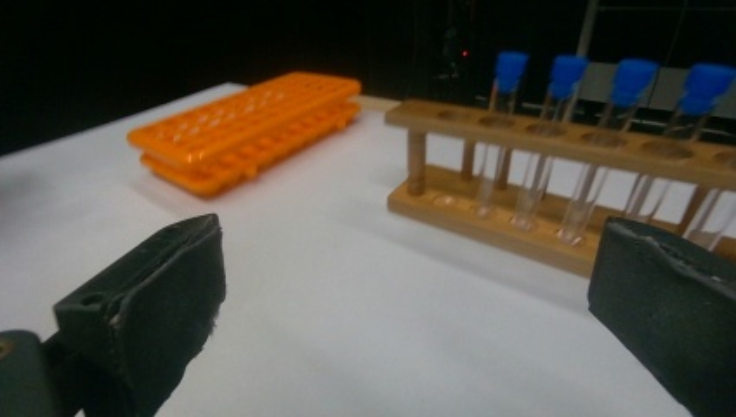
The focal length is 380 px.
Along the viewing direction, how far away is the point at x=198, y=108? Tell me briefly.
The point at x=198, y=108 sits 0.430 m from the camera.
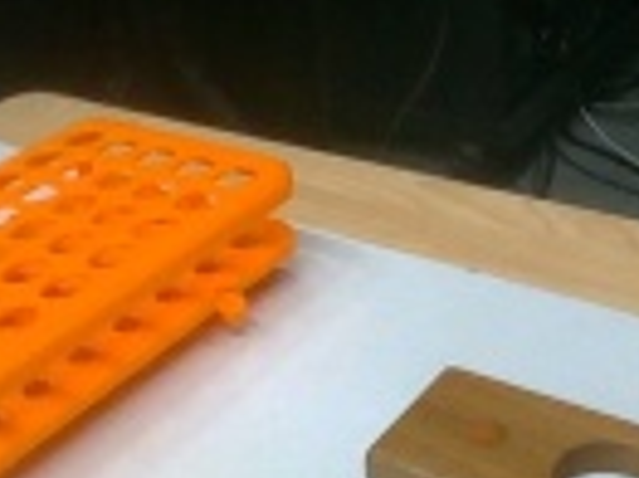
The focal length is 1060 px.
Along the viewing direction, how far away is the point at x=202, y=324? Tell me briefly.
The point at x=202, y=324 sits 0.416 m from the camera.
